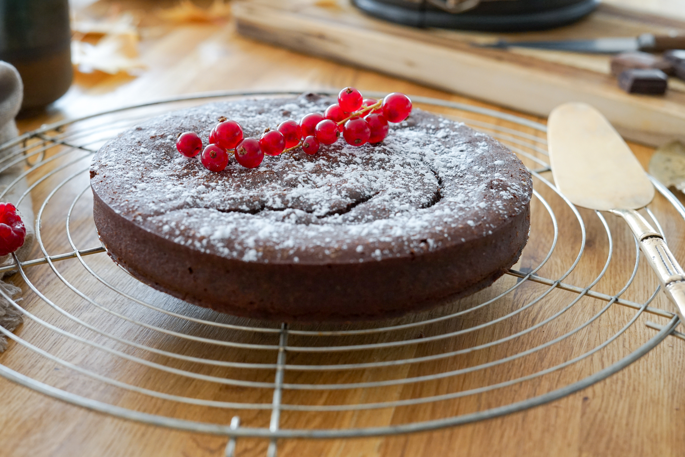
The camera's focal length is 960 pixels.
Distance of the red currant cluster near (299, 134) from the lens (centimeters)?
42.6 cm.

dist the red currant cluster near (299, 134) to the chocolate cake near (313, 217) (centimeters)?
5.7 cm.

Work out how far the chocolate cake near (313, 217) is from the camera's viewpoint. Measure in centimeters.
38.3 cm.

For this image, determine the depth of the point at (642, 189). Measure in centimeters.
46.4 cm.

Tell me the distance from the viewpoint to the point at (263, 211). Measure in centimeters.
38.8 cm.

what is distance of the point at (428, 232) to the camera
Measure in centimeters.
37.2 cm.

